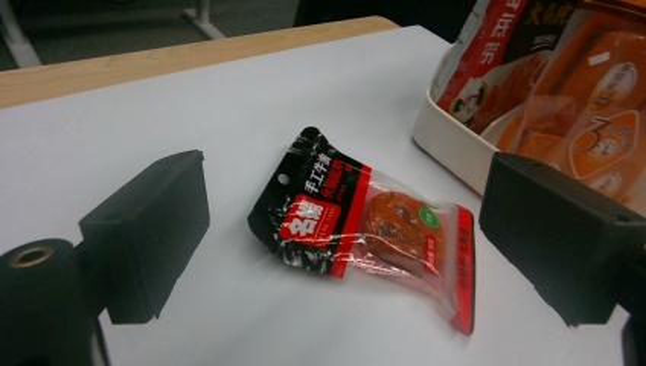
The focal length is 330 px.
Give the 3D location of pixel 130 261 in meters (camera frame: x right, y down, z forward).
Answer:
(-0.037, 0.015, 0.064)

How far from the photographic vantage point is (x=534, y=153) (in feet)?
0.837

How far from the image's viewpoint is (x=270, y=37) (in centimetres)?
43.6

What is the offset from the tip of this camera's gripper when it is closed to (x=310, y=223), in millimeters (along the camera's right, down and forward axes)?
(-13, 30, 105)

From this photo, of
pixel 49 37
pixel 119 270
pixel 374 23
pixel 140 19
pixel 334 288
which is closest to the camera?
pixel 119 270

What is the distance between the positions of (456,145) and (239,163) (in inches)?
7.17

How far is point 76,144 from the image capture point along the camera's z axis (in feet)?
0.739

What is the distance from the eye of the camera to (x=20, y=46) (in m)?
1.216

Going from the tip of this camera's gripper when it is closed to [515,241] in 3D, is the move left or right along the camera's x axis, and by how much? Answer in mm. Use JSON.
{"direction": "right", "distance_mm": 45}

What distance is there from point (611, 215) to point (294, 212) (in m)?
0.173

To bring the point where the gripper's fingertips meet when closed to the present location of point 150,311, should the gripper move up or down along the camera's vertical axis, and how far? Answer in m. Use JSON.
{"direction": "down", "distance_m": 0.032}

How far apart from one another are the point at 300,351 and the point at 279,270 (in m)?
0.047

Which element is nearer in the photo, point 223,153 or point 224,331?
point 224,331

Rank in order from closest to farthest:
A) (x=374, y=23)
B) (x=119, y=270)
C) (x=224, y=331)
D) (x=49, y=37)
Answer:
1. (x=119, y=270)
2. (x=224, y=331)
3. (x=374, y=23)
4. (x=49, y=37)

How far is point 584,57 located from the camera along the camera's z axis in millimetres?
216

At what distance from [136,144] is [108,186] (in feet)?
0.138

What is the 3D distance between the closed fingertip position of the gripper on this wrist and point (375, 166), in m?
0.188

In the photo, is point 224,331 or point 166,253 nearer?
point 166,253

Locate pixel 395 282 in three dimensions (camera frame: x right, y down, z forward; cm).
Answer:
(4.7, 6.5, 21.6)

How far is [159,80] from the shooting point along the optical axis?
293 mm

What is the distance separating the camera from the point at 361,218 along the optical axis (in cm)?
22.2

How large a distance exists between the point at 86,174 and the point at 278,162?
12.8cm

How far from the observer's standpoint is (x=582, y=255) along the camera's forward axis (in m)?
0.066

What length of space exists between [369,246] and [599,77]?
19.3 cm

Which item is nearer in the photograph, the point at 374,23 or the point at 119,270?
the point at 119,270

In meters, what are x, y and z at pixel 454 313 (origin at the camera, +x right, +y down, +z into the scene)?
(0.079, 0.078, 0.198)

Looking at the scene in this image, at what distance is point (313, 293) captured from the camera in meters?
0.197
